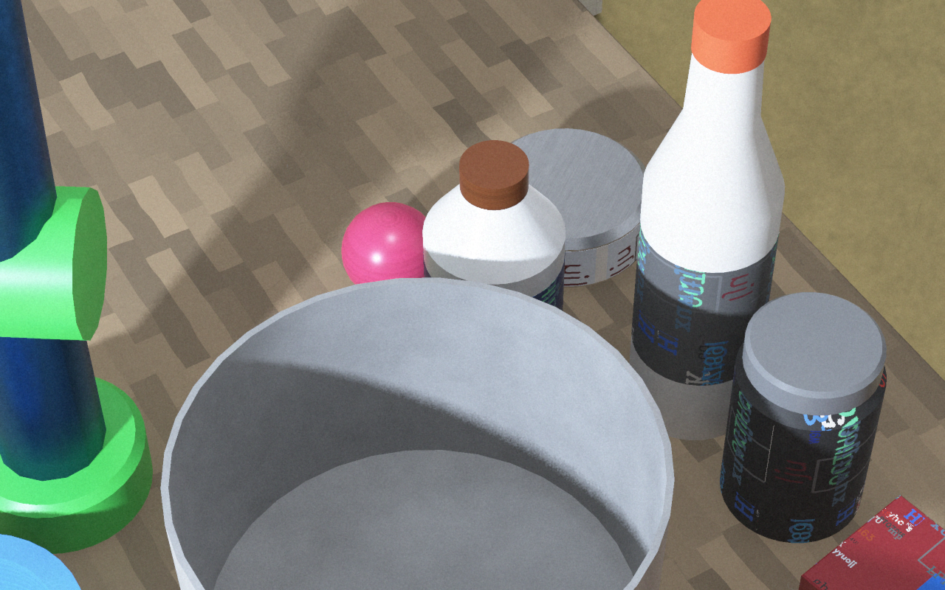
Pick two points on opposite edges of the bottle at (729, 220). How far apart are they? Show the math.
Actual size: about 5.9 cm
Opposite edges: (641, 213), (780, 224)
Apparent size = sqrt((780 - 641)^2 + (224 - 213)^2) = 139 px
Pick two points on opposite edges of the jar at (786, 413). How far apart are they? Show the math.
Actual size: about 6.2 cm
Opposite edges: (730, 401), (875, 433)
Apparent size = sqrt((875 - 730)^2 + (433 - 401)^2) = 148 px
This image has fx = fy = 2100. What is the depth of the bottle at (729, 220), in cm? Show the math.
Depth = focal length * actual size / apparent size = 2100 * 5.9 / 139 = 89.1 cm
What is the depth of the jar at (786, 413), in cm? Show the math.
Depth = focal length * actual size / apparent size = 2100 * 6.2 / 148 = 88.0 cm
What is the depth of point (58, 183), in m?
1.088
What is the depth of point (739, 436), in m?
0.900
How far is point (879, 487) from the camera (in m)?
0.954
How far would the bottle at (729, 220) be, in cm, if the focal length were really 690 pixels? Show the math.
Depth = focal length * actual size / apparent size = 690 * 5.9 / 139 = 29.3 cm
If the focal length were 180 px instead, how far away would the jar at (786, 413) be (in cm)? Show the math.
Depth = focal length * actual size / apparent size = 180 * 6.2 / 148 = 7.5 cm
